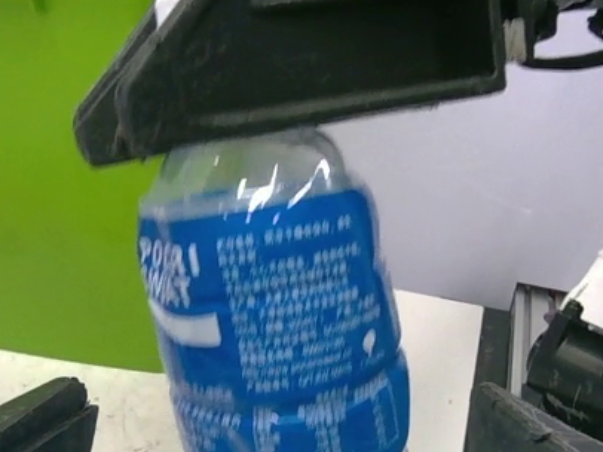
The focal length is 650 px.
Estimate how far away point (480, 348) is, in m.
0.711
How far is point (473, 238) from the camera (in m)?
0.810
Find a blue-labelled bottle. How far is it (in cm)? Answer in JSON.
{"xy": [260, 246], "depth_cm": 12.7}
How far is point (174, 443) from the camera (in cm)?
56.5
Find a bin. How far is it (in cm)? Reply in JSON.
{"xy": [2, 28], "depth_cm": 46.0}
